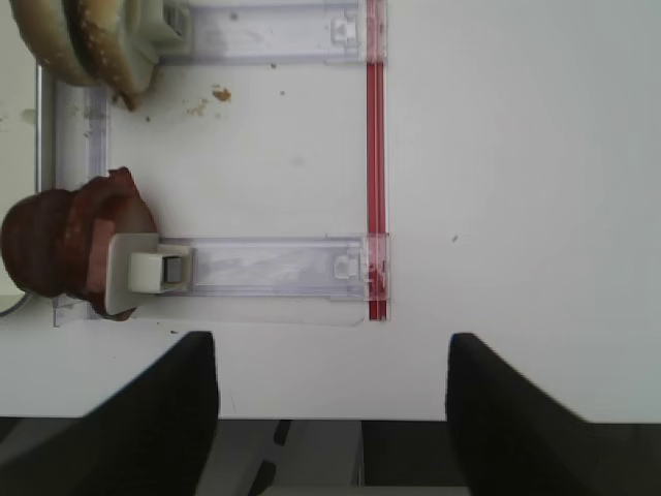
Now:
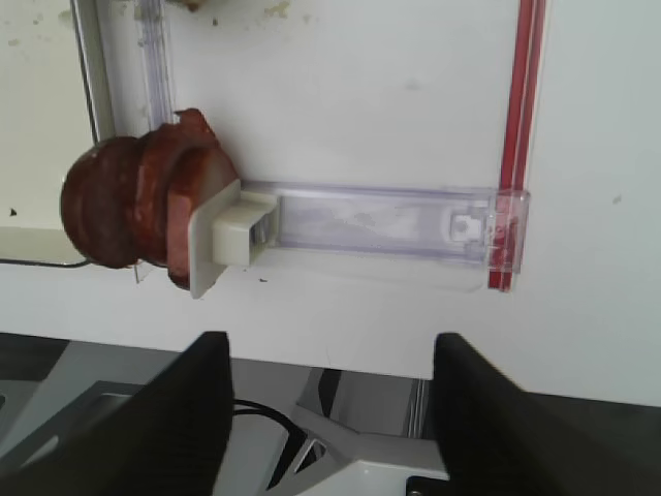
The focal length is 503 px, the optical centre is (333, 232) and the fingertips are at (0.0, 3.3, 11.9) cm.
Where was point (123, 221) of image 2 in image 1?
[52, 252]
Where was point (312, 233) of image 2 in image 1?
[220, 279]
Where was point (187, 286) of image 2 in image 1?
[103, 306]
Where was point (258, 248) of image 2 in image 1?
[170, 288]
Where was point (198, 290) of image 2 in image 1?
[112, 307]
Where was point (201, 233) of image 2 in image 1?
[120, 261]
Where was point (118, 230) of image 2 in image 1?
[46, 262]
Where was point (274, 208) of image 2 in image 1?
[186, 255]
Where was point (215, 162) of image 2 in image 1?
[137, 206]
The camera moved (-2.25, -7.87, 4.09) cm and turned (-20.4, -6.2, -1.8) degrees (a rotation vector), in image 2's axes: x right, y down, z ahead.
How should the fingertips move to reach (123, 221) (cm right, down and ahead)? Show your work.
Same point in image 1: (52, 252)
Lens distortion: small
Without the rotation = (52, 252) rotated by (20.4, 6.2, 1.8) degrees = (110, 63)
Disparity in y = 63 − 221 = -158 px
Pixels from centre = 63 − 232 = -169 px
Depth = (focal length × move down − pixels from centre × move ahead) / disparity = (503 × (-7.87) − (-169) × 4.09) / (-158) = (-3958.61 − (-691.21)) / (-158) = -3267.4 / (-158) = 20.7 cm
Right of the camera = (x − centre x) × depth / focal length = (123 − 333) × 20.7 / 503 = -8.6 cm
Down from the camera = (y − centre y) × depth / focal length = (221 − 232) × 20.7 / 503 = -0.5 cm
From the fingertips = (right, down, depth) − fingertips = (-8.6, -0.5, 20.7) − (0.0, 3.3, 11.9) = (-8.6, -3.8, 8.8) cm
Between the fingers? no
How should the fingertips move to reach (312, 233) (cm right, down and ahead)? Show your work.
Same point in image 1: (220, 279)
Lens distortion: small
Without the rotation = (220, 279) rotated by (20.4, 6.2, 1.8) degrees = (275, 94)
Disparity in y = 94 − 233 = -139 px
Pixels from centre = 94 − 232 = -138 px
Depth = (focal length × move down − pixels from centre × move ahead) / disparity = (503 × (-7.87) − (-138) × 4.09) / (-139) = (-3958.61 − (-564.42)) / (-139) = -3394.19 / (-139) = 24.4 cm
Right of the camera = (x − centre x) × depth / focal length = (312 − 333) × 24.4 / 503 = -1.0 cm
Down from the camera = (y − centre y) × depth / focal length = (233 − 232) × 24.4 / 503 = 0.0 cm
From the fingertips = (right, down, depth) − fingertips = (-1.0, 0.0, 24.4) − (0.0, 3.3, 11.9) = (-1.0, -3.3, 12.5) cm
Between the fingers? no
